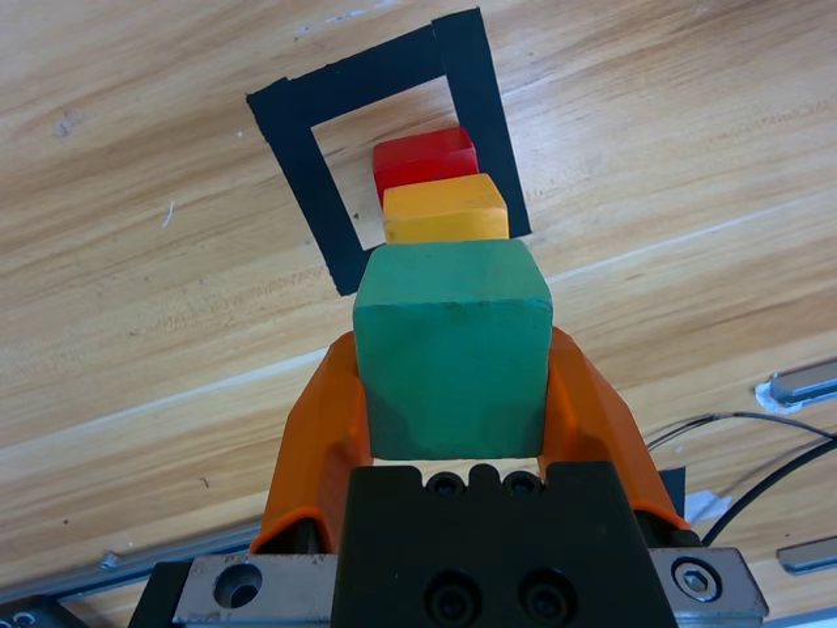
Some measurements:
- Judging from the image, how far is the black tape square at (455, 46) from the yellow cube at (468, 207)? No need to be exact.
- Around 9 cm
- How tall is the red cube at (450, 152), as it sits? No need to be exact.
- Around 4 cm
